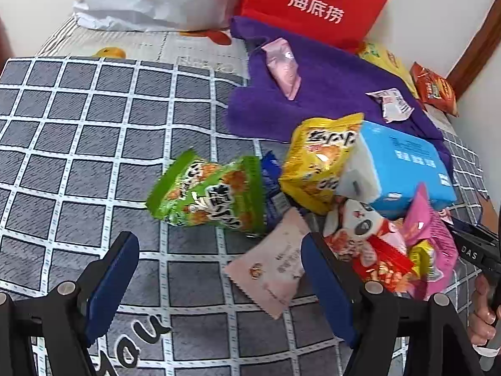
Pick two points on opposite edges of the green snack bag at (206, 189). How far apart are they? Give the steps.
Real span ≈ 7.7 cm
Edge pixels: (156, 184), (263, 195)
Span in pixels = √((263 - 156)² + (195 - 184)²) = 108 px
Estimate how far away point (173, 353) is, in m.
0.133
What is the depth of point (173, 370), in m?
0.126
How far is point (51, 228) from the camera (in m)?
0.158
